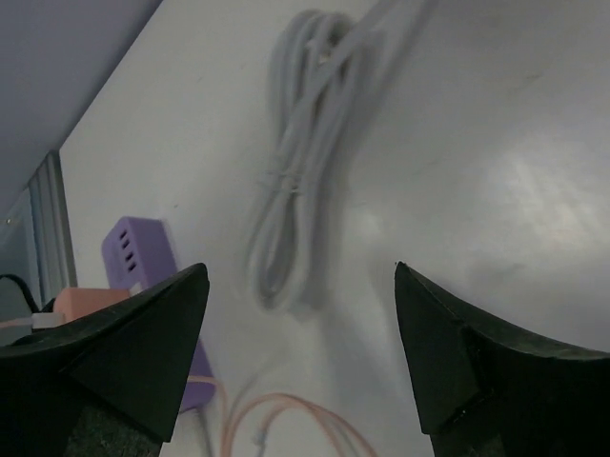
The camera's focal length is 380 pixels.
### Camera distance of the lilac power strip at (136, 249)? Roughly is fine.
I'd estimate 29 centimetres.

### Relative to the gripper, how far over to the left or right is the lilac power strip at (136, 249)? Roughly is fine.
Roughly 13 centimetres to the left for the lilac power strip at (136, 249).

